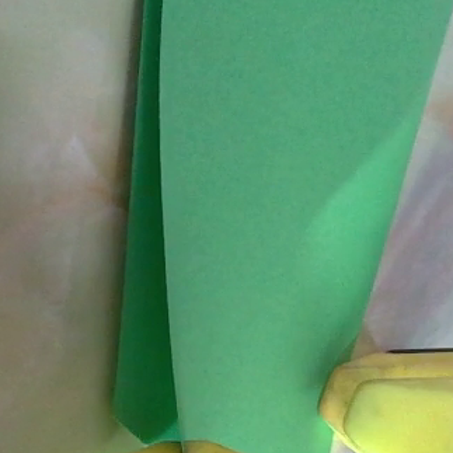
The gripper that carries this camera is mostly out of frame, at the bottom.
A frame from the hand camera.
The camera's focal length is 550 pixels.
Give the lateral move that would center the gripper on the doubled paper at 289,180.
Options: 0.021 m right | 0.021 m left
0.021 m right
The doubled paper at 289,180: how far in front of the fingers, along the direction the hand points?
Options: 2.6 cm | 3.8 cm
3.8 cm
